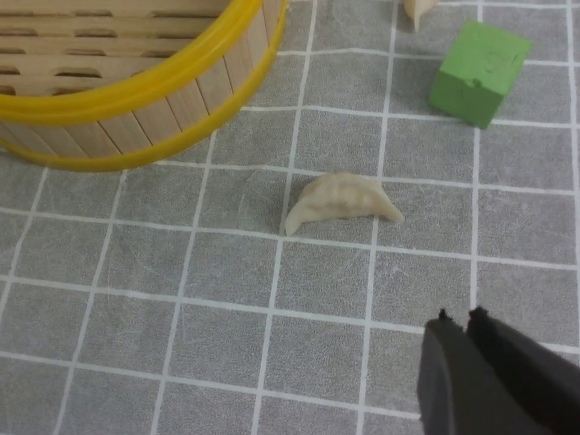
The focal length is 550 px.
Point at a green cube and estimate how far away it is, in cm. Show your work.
Pixel: (489, 52)
Edge pixels: (446, 57), (510, 88)
Apparent span = √((510 - 446)² + (88 - 57)²) = 71 px
True span ≈ 3.4 cm
Distance = focal length · true span / apparent span = 550 · 3.4 / 71 = 26.3 cm
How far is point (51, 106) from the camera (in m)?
0.264
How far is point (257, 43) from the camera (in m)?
0.299
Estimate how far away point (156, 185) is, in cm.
31.3
